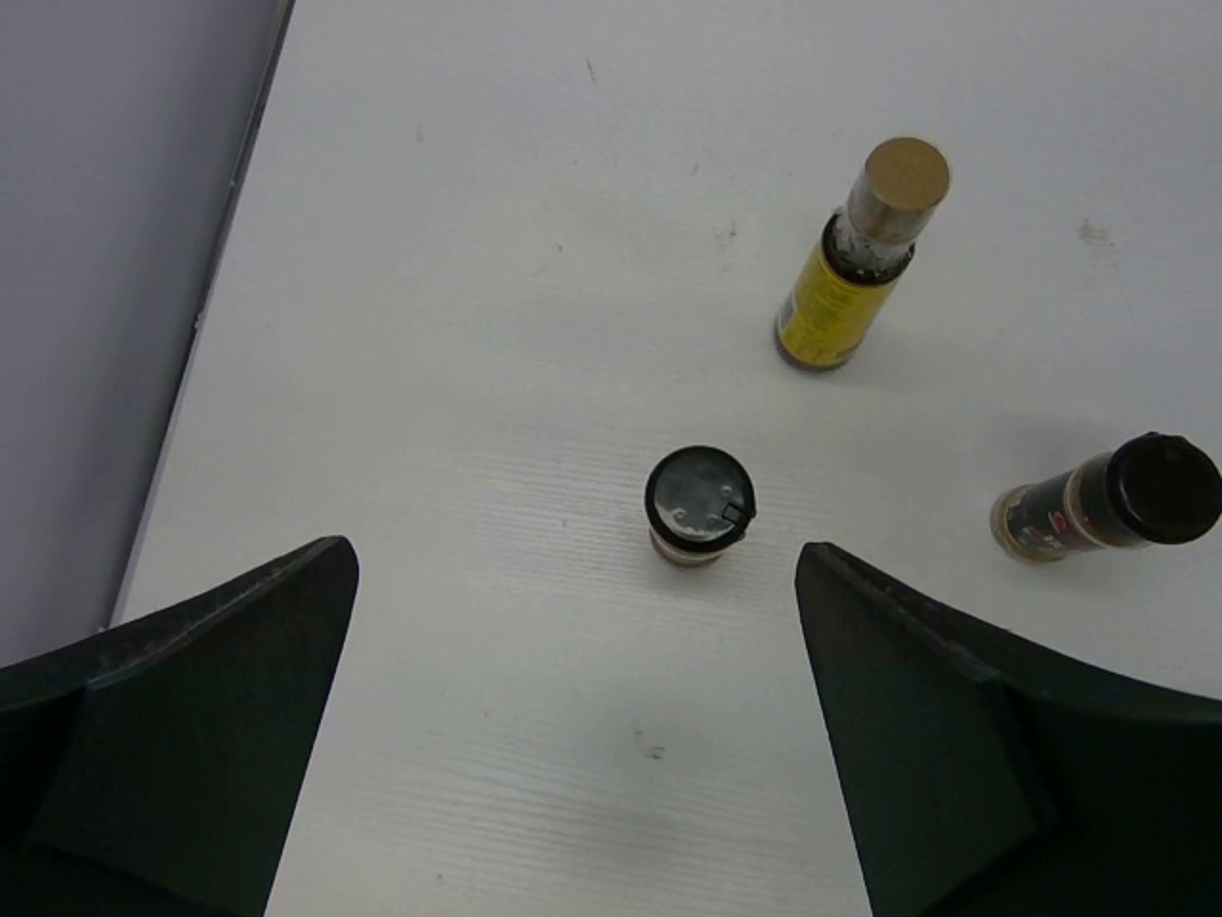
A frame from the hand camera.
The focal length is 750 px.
Find the true width of the short black-capped jar. [meters] Roughly is fine. Answer: 0.04 m
